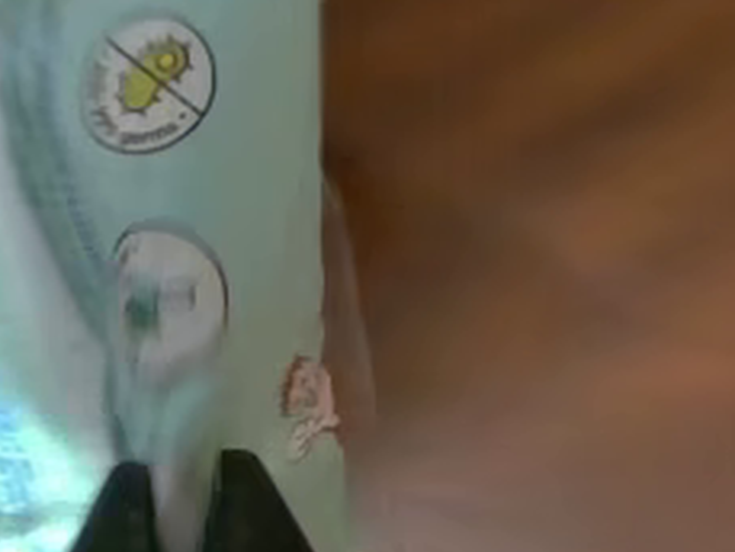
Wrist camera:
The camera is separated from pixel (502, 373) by 16 cm.
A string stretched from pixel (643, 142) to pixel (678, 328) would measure 3 cm.
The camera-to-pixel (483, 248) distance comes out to 16 cm.
